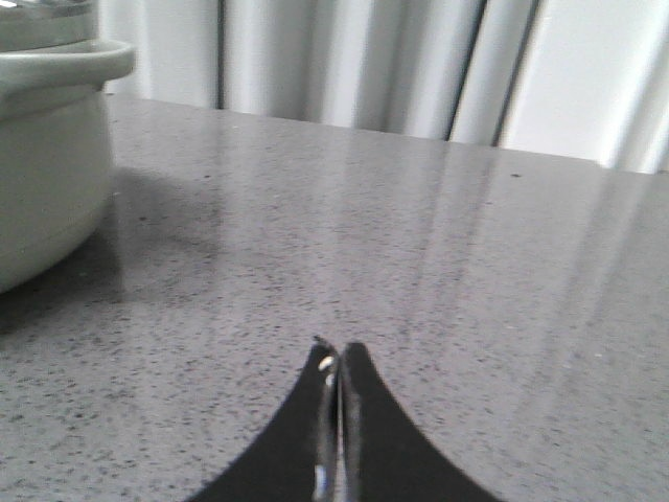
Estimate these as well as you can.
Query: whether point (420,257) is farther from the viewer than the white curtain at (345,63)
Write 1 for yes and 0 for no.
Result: 0
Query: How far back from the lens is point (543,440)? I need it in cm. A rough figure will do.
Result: around 22 cm
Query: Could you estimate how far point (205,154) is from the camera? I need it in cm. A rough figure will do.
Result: around 49 cm
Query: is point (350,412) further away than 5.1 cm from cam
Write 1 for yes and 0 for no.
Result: 1
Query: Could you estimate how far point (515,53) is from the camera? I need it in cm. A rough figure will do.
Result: around 61 cm
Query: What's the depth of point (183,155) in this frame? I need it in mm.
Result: around 482 mm
